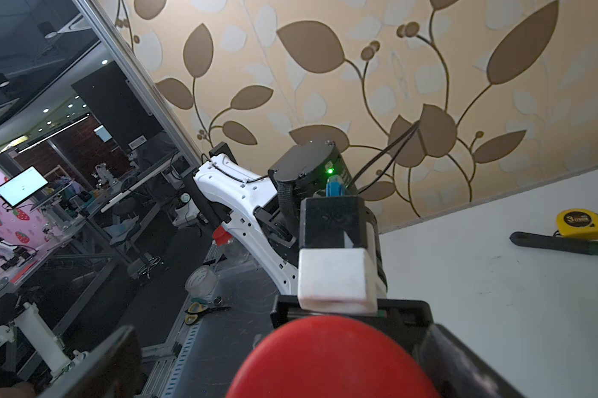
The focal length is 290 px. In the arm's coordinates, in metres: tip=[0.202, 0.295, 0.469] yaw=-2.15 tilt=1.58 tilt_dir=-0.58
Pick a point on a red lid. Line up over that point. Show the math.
Red lid: pixel (328, 381)
Where the gripper would land: (278, 342)
Offset right in the picture ≈ 0.014 m
Offset up in the picture ≈ -0.015 m
Picture right, in the arm's axes = (cos(yaw), sin(yaw)) = (cos(-2.15), sin(-2.15)) = (-0.547, -0.837)
Picture up, in the arm's axes = (-sin(yaw), cos(yaw)) = (0.837, -0.547)
Move = offset right · picture right + offset up · picture up = 0.014 · (-0.547, -0.837) + (-0.015) · (0.837, -0.547) = (-0.020, -0.004) m
Target = tip + move = (0.202, 0.295) + (-0.020, -0.004) = (0.182, 0.291) m
Distance to move = √((-0.020)² + (-0.004)²) = 0.02040 m
Lined up before the move (within 0.02 m)? 0.02040 ≥ 0.02, so no
